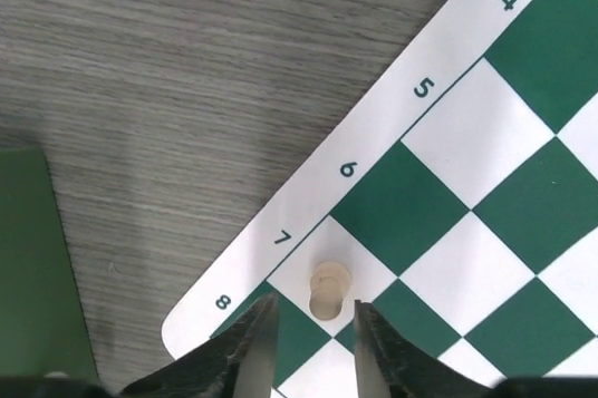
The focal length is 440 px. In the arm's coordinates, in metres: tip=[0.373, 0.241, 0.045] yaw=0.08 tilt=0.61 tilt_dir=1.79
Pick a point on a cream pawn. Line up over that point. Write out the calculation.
Cream pawn: pixel (329, 290)
Spot straight below the gripper: (313, 310)
Offset right in the image ≈ 0.005 m
Offset up in the image ≈ 0.007 m
Image right, in the arm's axes = (cos(yaw), sin(yaw)) = (cos(0.08), sin(0.08)) = (0.997, 0.080)
Image up, in the arm's axes = (-sin(yaw), cos(yaw)) = (-0.080, 0.997)
Move = offset right × image right + offset up × image up = 0.005 × (0.997, 0.080) + 0.007 × (-0.080, 0.997) = (0.004, 0.007) m
Target = tip + move = (0.373, 0.241) + (0.004, 0.007) = (0.377, 0.248) m
Distance to move = √(0.004² + 0.007²) = 0.008 m
Lined up to begin with (within 0.02 m)? 0.008 < 0.02, so yes
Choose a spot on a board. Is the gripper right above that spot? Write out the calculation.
Board: pixel (520, 203)
Spot straight below the gripper: (313, 310)
Offset right in the image ≈ 0.072 m
Offset up in the image ≈ 0.034 m
Image right, in the arm's axes = (cos(yaw), sin(yaw)) = (cos(0.08), sin(0.08)) = (0.997, 0.080)
Image up, in the arm's axes = (-sin(yaw), cos(yaw)) = (-0.080, 0.997)
Move = offset right × image right + offset up × image up = 0.072 × (0.997, 0.080) + 0.034 × (-0.080, 0.997) = (0.069, 0.040) m
Target = tip + move = (0.373, 0.241) + (0.069, 0.040) = (0.442, 0.281) m
Distance to move = √(0.069² + 0.040²) = 0.080 m
Lined up (within 0.02 m)? 0.080 ≥ 0.02, so no
